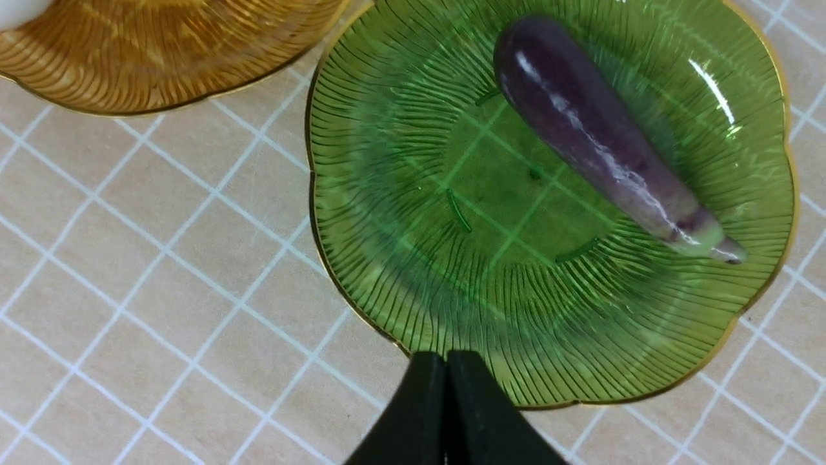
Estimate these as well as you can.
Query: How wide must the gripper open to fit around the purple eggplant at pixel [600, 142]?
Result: 3.6 centimetres
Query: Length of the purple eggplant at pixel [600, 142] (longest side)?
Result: 14.5 centimetres
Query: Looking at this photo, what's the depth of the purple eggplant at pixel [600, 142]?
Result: 29.2 centimetres
